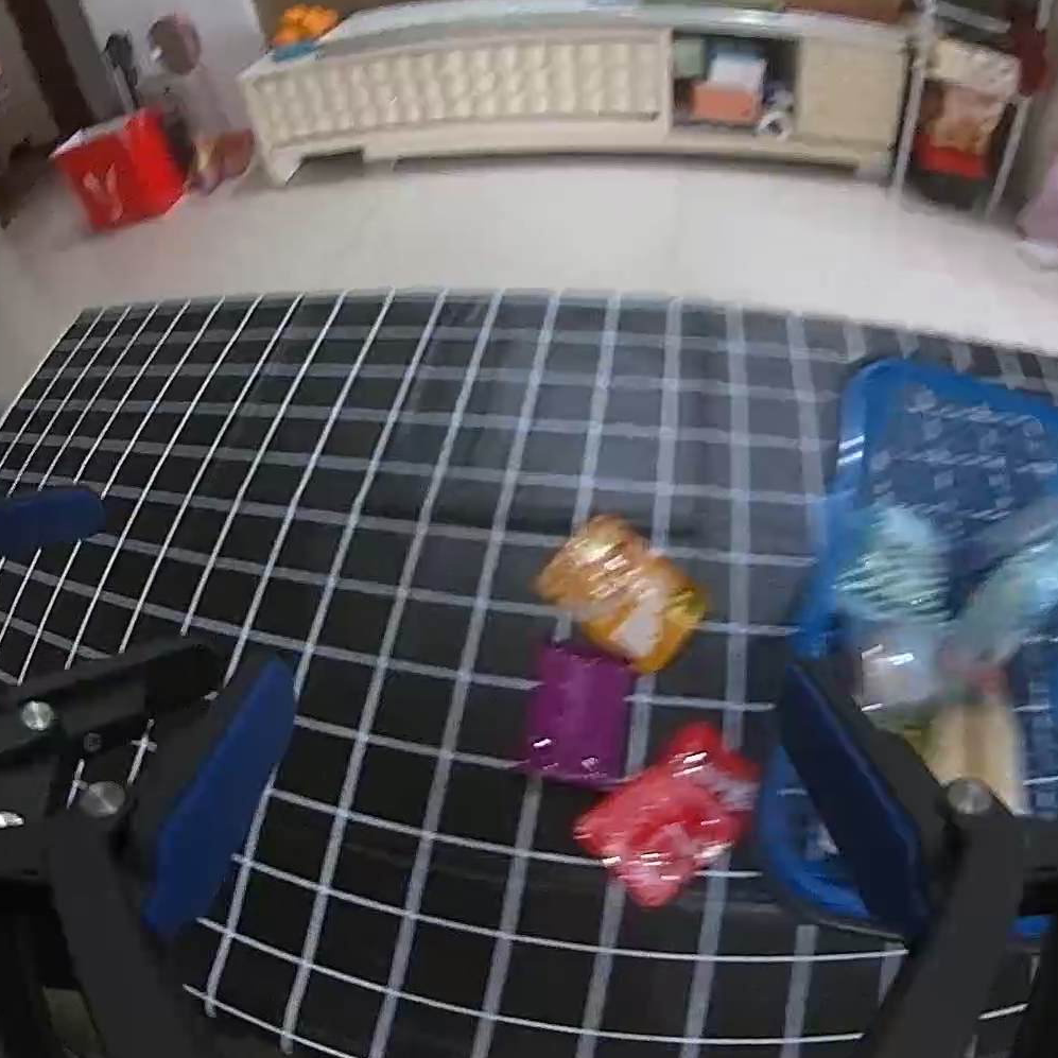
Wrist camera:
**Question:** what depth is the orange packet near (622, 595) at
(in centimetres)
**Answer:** 37.3 centimetres

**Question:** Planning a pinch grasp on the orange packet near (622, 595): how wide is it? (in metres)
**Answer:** 0.068 metres

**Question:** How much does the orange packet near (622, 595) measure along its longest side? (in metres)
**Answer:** 0.096 metres

